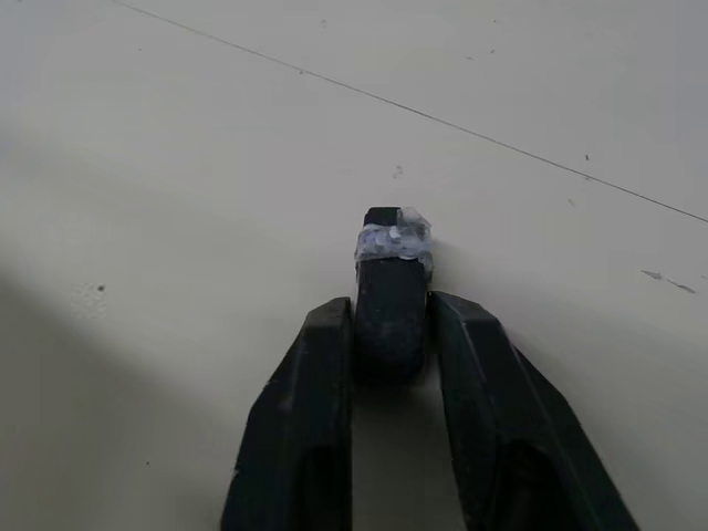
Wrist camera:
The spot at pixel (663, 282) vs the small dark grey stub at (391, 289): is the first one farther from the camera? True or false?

True.

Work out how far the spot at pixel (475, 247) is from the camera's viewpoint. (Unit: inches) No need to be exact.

Roughly 5 inches.

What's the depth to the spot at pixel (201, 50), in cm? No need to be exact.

Roughly 18 centimetres.

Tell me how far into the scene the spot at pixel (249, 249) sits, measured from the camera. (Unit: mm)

Roughly 122 millimetres.

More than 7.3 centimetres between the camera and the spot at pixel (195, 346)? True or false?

True.

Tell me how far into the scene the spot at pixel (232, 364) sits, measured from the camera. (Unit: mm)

Roughly 104 millimetres.

